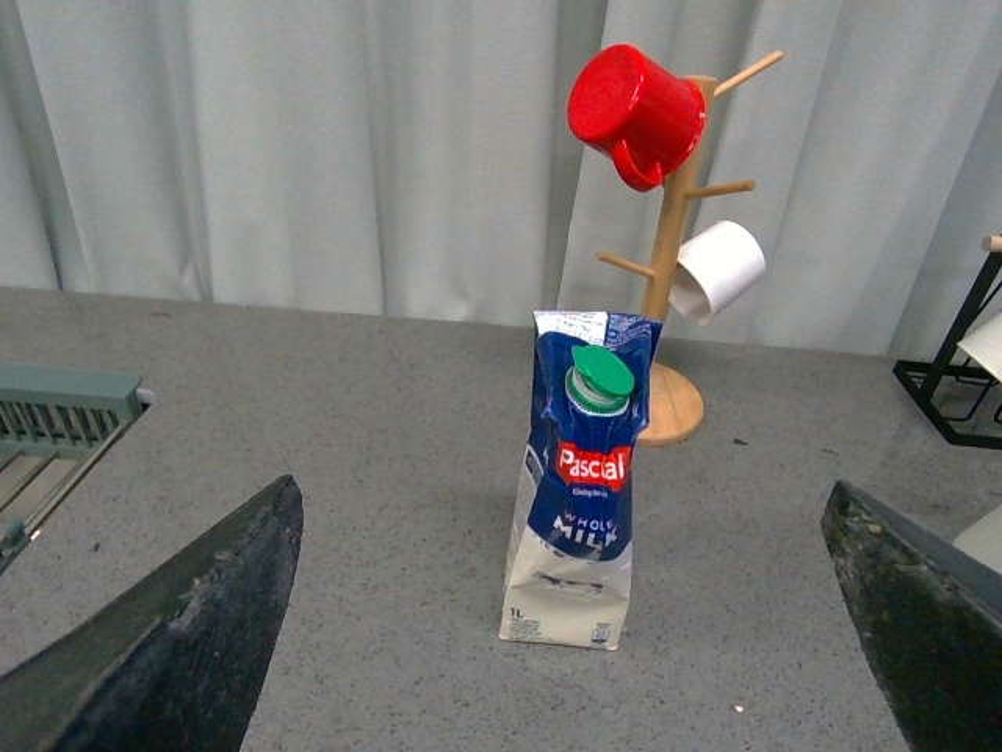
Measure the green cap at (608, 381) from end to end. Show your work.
Actual size ≈ 3.0 cm
Edge pixels: (569, 375), (634, 385)
Apparent size = √((634 − 569)² + (385 − 375)²) = 66 px
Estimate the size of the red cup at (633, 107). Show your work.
Actual size ≈ 9.3 cm
Edge pixels: (587, 63), (685, 158)
Apparent size = √((685 − 587)² + (158 − 63)²) = 136 px
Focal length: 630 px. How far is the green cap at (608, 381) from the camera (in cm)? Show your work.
Depth = focal length × actual size / apparent size = 630 × 3.0 / 66 = 28.6 cm
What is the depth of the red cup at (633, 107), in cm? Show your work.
Depth = focal length × actual size / apparent size = 630 × 9.3 / 136 = 43.1 cm
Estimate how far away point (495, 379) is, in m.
0.630
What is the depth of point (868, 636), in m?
0.089
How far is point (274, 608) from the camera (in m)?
0.089
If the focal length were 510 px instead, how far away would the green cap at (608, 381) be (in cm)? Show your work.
Depth = focal length × actual size / apparent size = 510 × 3.0 / 66 = 23.2 cm
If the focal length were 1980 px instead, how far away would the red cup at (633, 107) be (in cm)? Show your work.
Depth = focal length × actual size / apparent size = 1980 × 9.3 / 136 = 135.4 cm
